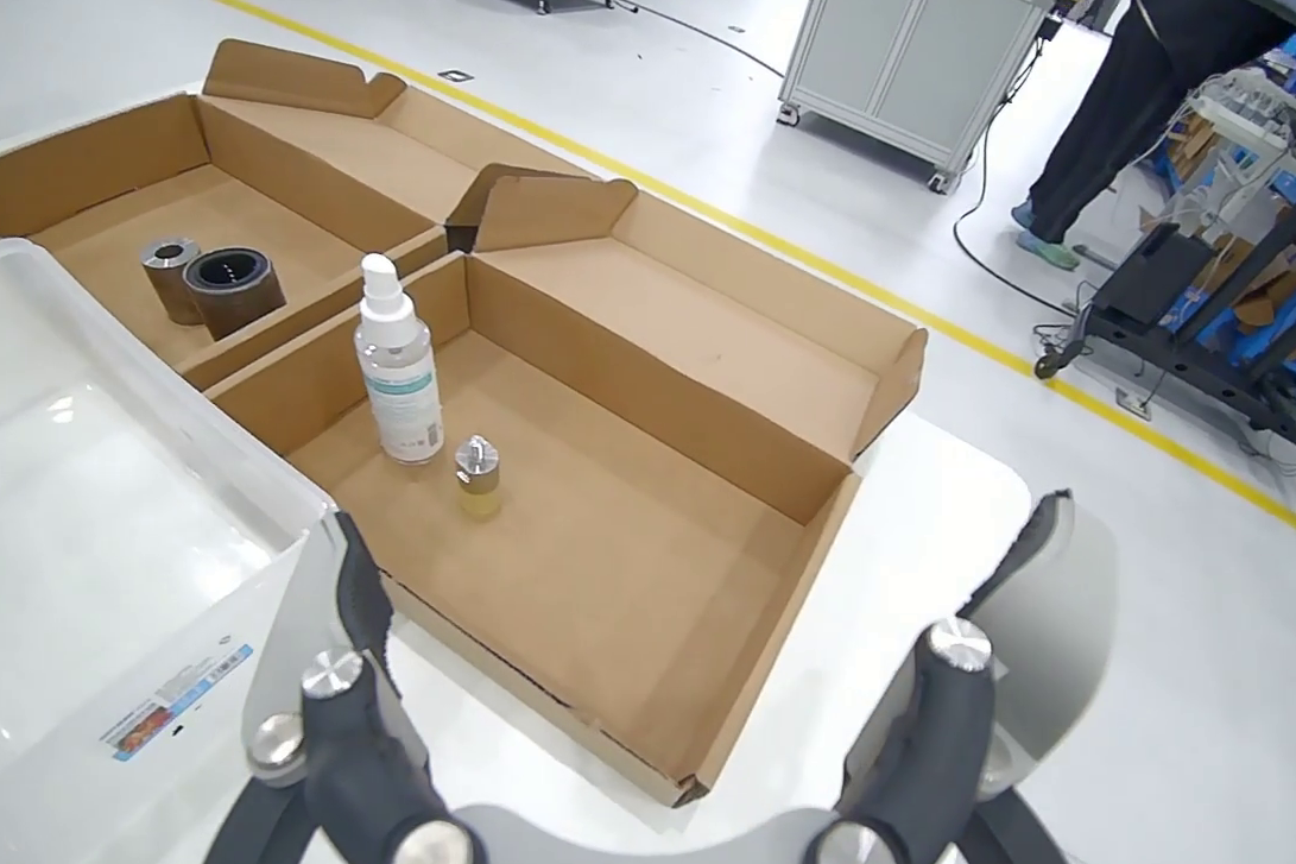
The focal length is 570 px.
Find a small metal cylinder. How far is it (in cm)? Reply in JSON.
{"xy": [165, 278], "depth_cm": 37.8}
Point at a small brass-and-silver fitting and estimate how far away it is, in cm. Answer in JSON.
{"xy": [476, 475], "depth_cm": 33.3}
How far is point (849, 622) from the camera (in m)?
0.372
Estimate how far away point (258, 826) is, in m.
0.074
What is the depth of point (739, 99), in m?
2.641
